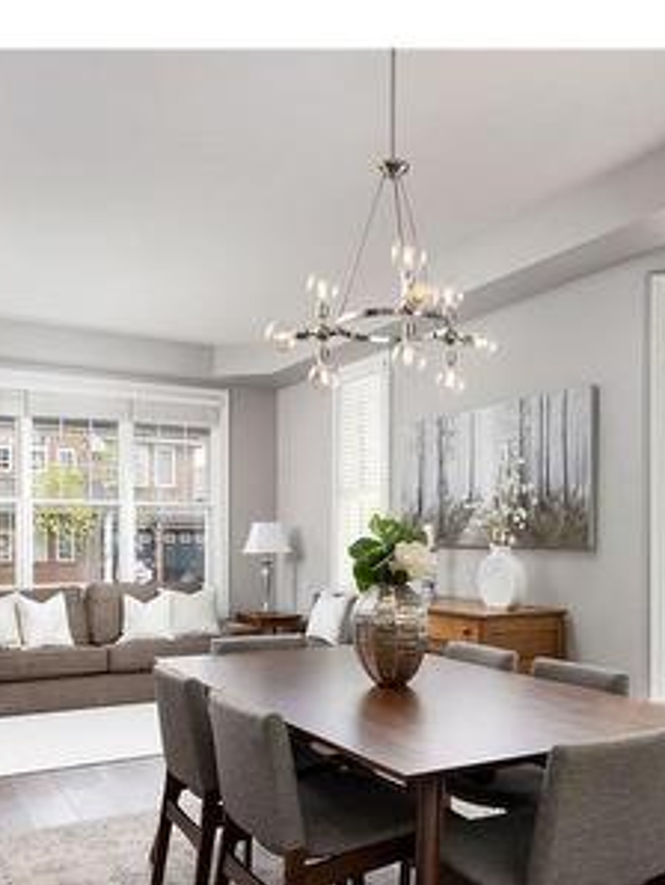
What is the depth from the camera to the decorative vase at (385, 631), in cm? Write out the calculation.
Edge pixels: (391, 586), (391, 690)
True size across the view ≈ 32.8 cm
Size in pixels = 690 - 586 = 104 px
Focal length ≈ 860 px
Distance = focal length * true size / size in pixels = 860 * 32.8 / 104 = 271.2 cm
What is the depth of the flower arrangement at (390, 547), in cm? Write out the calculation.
Edge pixels: (347, 552), (433, 552)
True size across the view ≈ 27.2 cm
Size in pixels = 433 - 347 = 86 px
Distance = focal length * true size / size in pixels = 860 * 27.2 / 86 = 272.0 cm
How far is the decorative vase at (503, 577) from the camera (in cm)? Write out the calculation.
Edge pixels: (499, 544), (499, 610)
True size across the view ≈ 35.8 cm
Size in pixels = 610 - 544 = 66 px
Distance = focal length * true size / size in pixels = 860 * 35.8 / 66 = 466.5 cm
